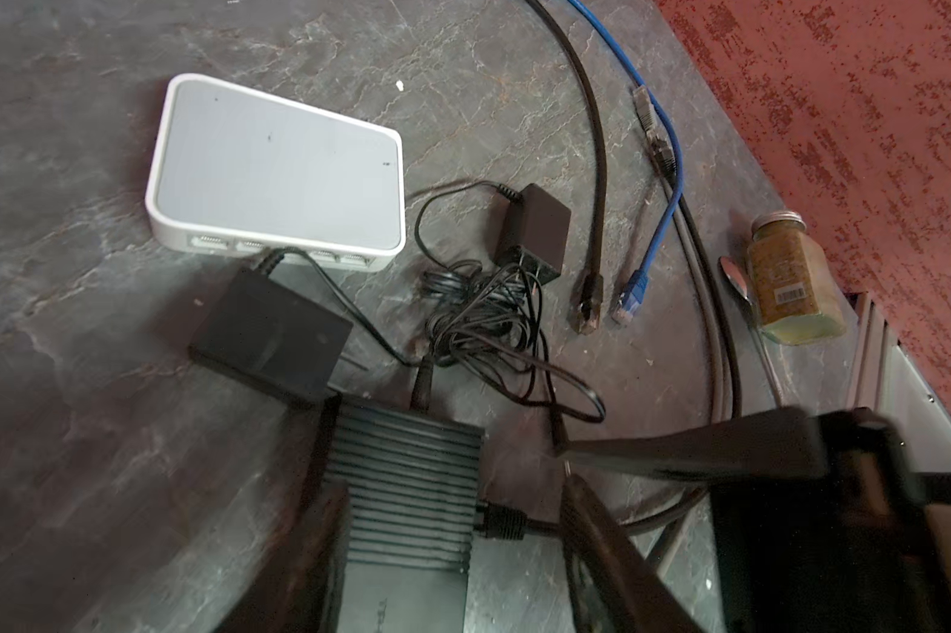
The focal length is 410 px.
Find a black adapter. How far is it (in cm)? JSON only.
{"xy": [272, 339], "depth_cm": 15.3}
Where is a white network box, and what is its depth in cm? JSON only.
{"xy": [272, 172], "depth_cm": 17.9}
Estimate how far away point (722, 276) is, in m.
0.382
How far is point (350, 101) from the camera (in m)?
0.240
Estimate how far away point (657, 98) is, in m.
0.443
